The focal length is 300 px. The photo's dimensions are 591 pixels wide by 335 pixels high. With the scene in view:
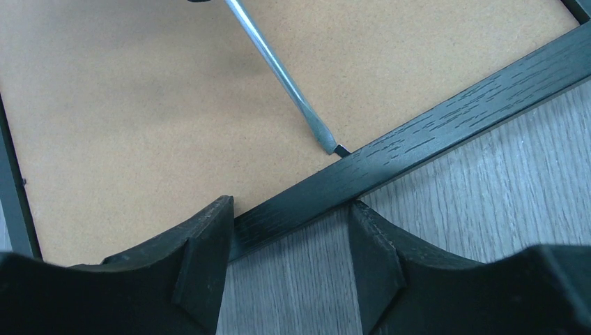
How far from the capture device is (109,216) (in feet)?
0.610

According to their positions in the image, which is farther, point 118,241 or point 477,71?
point 118,241

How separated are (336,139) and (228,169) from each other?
6.0cm

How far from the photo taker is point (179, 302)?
3.00 inches

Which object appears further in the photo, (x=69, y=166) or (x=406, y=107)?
(x=69, y=166)

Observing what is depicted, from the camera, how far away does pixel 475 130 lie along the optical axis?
133mm

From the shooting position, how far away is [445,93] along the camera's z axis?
0.462ft

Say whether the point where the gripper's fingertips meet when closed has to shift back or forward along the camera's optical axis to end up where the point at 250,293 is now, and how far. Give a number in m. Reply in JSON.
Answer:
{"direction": "forward", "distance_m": 0.019}

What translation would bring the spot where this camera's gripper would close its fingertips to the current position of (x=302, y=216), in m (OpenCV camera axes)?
(0.006, 0.005, -0.002)

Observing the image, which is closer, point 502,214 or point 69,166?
point 502,214

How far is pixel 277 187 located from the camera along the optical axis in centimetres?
15.6

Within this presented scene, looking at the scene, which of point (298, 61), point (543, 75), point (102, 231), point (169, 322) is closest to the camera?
point (169, 322)

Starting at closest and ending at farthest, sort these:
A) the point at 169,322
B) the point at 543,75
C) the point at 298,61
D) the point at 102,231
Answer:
the point at 169,322
the point at 543,75
the point at 298,61
the point at 102,231

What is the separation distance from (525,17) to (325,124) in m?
0.103

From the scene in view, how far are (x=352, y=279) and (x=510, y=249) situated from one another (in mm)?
72

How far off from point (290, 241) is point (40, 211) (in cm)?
17.6

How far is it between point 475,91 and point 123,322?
0.502 feet

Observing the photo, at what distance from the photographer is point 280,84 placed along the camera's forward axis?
0.162m

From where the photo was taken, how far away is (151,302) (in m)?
0.062

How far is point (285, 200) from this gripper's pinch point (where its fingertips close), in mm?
4

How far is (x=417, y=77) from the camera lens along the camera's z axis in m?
0.146

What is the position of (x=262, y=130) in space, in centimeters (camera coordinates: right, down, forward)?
(-1.8, -2.1, 16.1)

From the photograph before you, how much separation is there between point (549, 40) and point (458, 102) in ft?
0.152

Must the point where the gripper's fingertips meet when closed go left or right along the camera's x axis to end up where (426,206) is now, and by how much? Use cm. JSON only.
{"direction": "right", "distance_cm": 6.5}

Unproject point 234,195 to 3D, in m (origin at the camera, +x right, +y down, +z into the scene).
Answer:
(-0.032, 0.014, 0.161)

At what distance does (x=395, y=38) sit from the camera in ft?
0.493

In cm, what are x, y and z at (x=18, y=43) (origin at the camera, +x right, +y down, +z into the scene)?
(-21.1, -9.6, 22.8)
